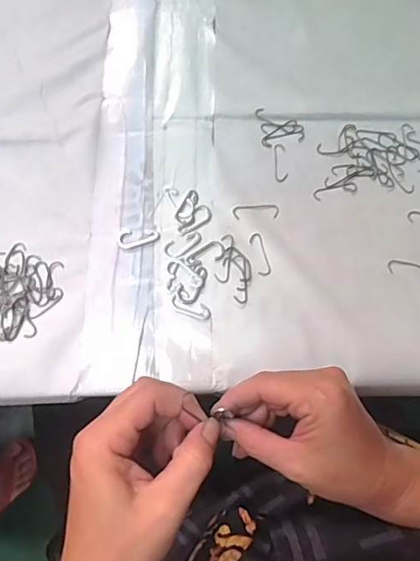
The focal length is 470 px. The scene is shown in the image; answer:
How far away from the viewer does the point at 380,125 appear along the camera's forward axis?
0.452 metres

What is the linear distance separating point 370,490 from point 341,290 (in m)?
0.178

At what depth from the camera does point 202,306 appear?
1.315 ft

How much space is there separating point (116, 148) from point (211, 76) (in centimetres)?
12.4

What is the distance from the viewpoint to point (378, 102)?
0.454m

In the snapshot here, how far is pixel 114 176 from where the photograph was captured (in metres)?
0.431

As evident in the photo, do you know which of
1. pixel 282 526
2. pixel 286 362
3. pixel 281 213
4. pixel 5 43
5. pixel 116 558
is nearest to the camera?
pixel 116 558

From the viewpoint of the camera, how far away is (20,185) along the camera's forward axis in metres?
0.428

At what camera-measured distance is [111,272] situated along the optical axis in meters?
0.407

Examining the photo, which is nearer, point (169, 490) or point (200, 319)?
point (169, 490)

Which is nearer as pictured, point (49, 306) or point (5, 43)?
point (49, 306)

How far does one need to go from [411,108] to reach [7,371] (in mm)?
444

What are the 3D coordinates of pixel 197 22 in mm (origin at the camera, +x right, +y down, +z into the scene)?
(-13, -271, 486)

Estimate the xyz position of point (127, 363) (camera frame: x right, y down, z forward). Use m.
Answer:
(-0.068, 0.068, 0.389)

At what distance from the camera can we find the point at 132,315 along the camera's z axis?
399 millimetres

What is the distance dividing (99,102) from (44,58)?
0.078 metres

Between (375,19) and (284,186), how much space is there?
21.8cm

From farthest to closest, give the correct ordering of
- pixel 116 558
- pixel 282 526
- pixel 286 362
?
pixel 286 362 → pixel 282 526 → pixel 116 558

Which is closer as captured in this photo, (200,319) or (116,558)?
(116,558)

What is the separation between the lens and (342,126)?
17.73 inches

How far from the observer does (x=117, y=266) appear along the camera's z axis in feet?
1.340

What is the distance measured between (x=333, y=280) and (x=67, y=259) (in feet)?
0.763

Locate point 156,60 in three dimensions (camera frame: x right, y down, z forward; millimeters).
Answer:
(-54, -223, 471)
